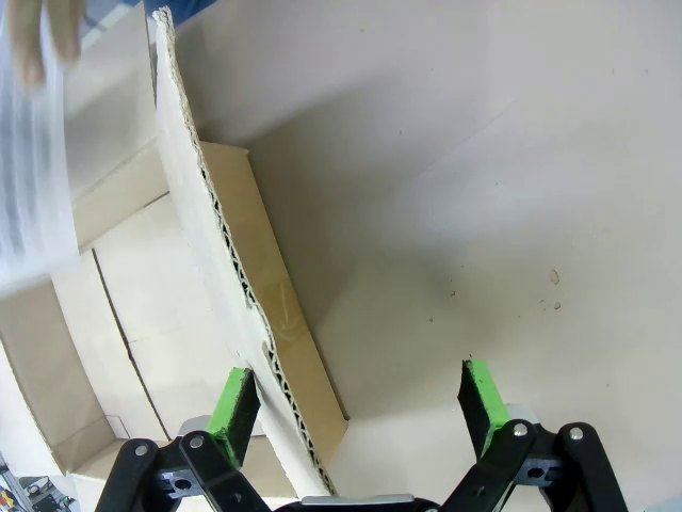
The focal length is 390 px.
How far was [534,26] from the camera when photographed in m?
0.22

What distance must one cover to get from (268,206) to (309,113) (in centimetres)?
8.0

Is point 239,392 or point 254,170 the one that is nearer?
point 239,392

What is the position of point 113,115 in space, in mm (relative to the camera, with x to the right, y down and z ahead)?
(-158, -102, 218)

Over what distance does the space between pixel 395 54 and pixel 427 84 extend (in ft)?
0.11

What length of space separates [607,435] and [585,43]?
317 millimetres

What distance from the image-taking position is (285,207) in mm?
297

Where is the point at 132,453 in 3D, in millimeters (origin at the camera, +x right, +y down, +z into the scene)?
(-59, 53, 88)

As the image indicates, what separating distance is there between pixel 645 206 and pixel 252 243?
293 mm

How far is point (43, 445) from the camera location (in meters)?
0.33

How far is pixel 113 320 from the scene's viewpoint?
376mm

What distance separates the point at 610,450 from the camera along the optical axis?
0.25m

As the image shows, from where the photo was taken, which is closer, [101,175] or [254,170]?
[101,175]

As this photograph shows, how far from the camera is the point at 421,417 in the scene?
0.975 feet

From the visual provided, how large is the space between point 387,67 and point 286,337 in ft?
0.69

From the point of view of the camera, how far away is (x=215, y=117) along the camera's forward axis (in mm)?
301

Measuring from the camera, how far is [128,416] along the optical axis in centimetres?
40.3

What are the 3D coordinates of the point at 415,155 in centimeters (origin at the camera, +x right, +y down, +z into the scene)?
(5.1, -7.7, 26.2)

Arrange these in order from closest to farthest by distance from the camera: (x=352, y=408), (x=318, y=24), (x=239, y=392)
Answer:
(x=239, y=392) → (x=318, y=24) → (x=352, y=408)

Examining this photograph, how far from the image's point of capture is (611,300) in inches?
9.38

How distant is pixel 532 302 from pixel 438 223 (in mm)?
91

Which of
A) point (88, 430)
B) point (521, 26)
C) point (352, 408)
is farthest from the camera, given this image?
point (88, 430)

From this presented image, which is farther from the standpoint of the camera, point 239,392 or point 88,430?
point 88,430
